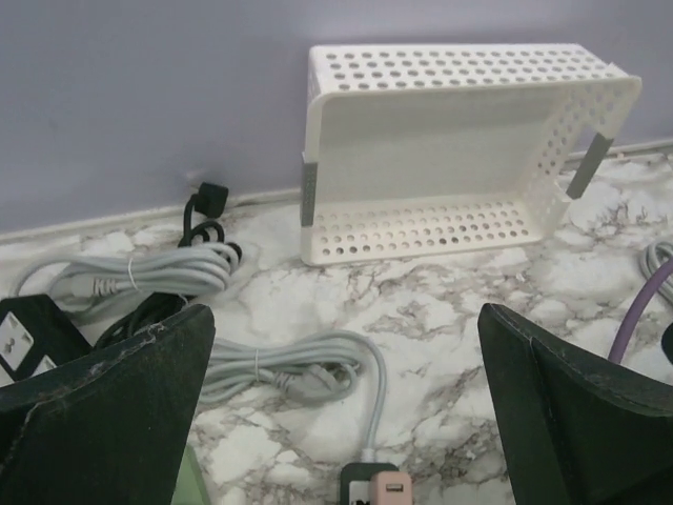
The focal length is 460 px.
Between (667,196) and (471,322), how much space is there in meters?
0.369

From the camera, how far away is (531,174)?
0.526 meters

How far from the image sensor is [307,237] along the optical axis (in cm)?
44.9

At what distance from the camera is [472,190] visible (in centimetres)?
54.6

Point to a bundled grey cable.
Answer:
(120, 276)

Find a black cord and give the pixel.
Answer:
(189, 220)

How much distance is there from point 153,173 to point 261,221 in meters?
0.119

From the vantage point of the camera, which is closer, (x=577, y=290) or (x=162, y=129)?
(x=162, y=129)

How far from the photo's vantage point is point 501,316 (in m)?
0.128

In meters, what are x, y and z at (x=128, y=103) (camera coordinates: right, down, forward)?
(-0.172, -0.124, 0.392)

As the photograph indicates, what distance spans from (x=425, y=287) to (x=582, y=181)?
0.201m

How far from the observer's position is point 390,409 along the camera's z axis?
1.370 ft

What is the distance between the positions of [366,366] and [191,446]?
167 millimetres

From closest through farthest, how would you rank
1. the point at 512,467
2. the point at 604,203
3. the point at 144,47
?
the point at 512,467 < the point at 144,47 < the point at 604,203

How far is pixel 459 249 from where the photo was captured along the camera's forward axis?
0.511 metres

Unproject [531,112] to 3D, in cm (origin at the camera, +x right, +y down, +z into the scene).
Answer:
(20.9, -15.0, 47.2)

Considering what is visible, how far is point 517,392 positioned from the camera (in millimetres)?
112

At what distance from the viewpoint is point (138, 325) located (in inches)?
15.95

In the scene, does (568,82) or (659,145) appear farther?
(659,145)
